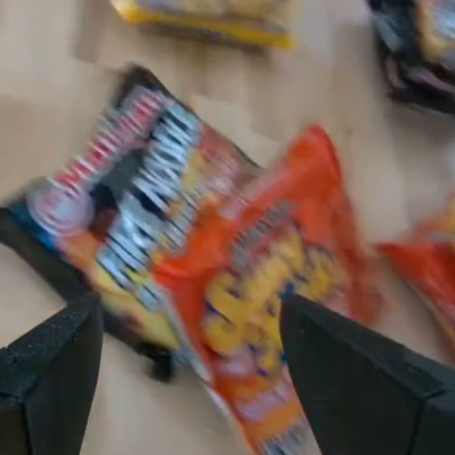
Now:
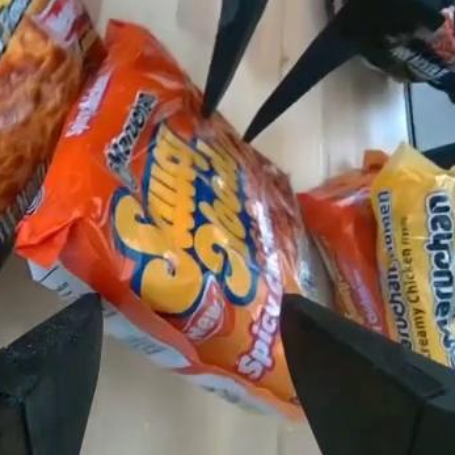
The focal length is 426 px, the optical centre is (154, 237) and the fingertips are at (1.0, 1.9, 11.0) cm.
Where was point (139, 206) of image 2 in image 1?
[235, 283]
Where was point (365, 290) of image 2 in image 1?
out of view
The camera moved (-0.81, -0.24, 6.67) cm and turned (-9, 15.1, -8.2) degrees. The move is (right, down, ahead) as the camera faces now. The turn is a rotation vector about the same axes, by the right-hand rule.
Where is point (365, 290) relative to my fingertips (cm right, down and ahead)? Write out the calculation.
Match in image 1: out of view, so can't triangulate
Depth ≈ 23.3 cm
Right of the camera = (x - centre x) × depth / focal length = (365 - 154) × 23.3 / 426 = 11.5 cm
Down from the camera = (y - centre y) × depth / focal length = (290 - 237) × 23.3 / 426 = 2.9 cm
From the fingertips = (right, down, depth) - fingertips = (11.5, 2.9, 23.3) - (1.0, 1.9, 11.0) = (10.5, 1.0, 12.3) cm
Would the fingertips close on that exact spot? no
